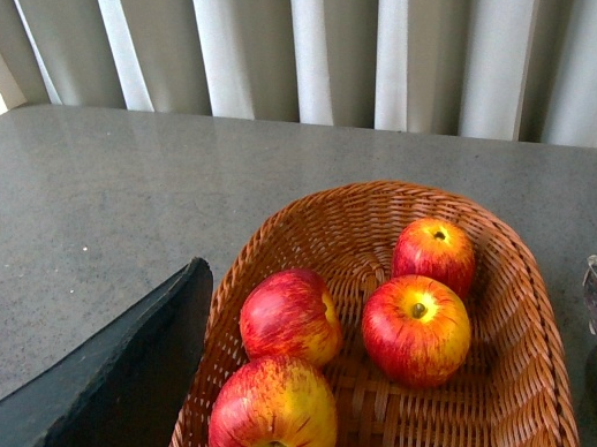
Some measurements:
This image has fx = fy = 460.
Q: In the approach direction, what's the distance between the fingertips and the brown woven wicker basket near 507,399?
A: 0.113 metres
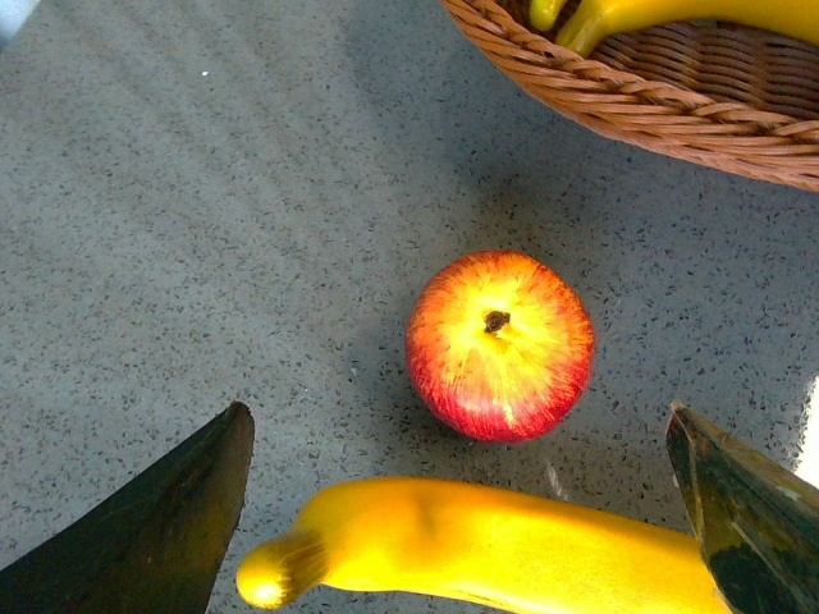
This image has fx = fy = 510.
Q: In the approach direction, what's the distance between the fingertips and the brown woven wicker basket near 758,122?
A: 0.108 metres
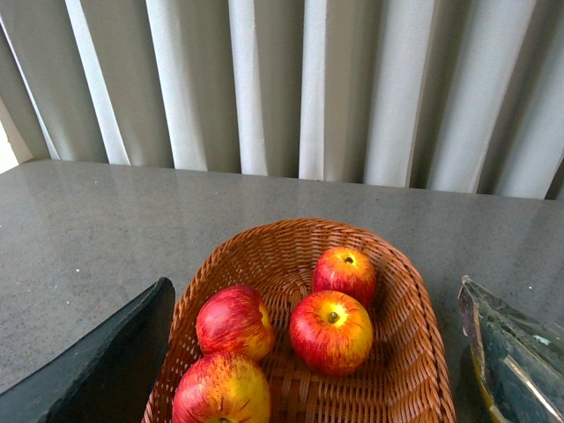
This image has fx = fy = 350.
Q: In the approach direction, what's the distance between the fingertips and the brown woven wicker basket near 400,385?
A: 0.113 metres
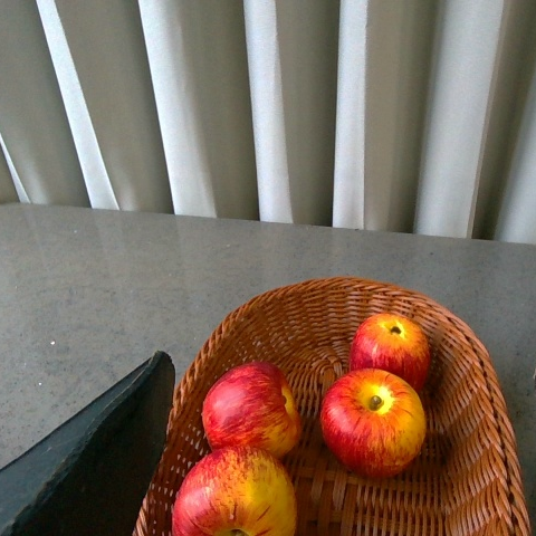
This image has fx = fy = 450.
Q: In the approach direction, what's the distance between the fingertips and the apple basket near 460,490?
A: 0.112 metres
